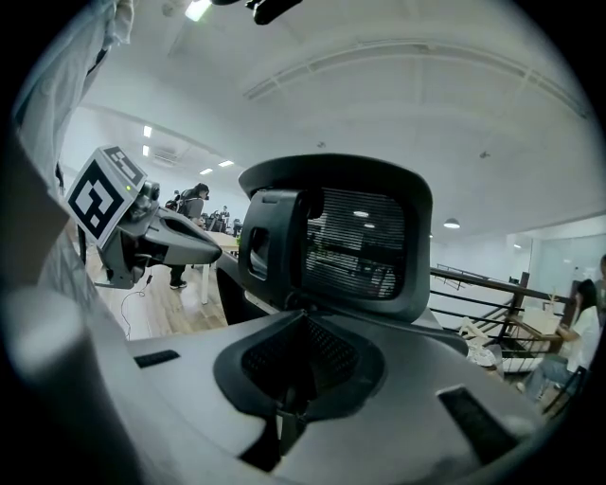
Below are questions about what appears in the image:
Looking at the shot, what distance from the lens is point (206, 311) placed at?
1.298 m

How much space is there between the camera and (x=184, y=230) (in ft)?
0.577

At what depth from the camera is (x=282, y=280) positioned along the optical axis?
154 millimetres

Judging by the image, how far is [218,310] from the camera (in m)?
1.389

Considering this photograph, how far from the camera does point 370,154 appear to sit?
9.137 feet

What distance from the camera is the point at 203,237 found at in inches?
7.40

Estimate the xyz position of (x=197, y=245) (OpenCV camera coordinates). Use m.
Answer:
(-0.128, 0.009, 0.147)

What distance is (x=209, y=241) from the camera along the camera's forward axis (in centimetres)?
18.4

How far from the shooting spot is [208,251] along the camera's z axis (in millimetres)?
160

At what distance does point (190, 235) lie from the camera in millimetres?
183
